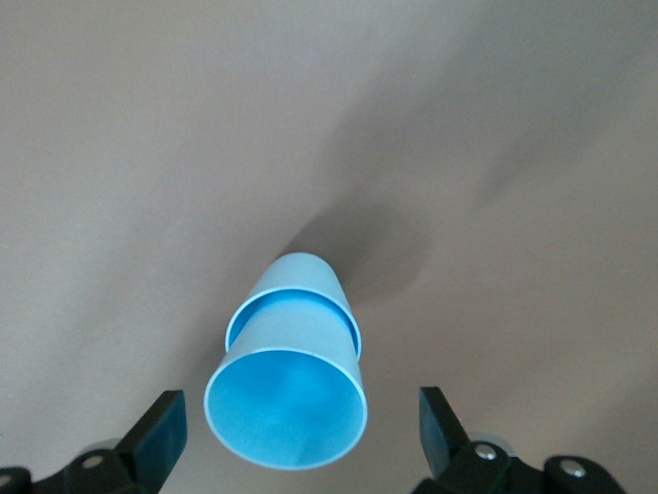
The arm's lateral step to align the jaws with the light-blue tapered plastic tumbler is 0.3 inches to the left.
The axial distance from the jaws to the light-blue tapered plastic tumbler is 1.0 inches.
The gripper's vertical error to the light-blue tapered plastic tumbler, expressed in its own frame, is 1.0 inches down.
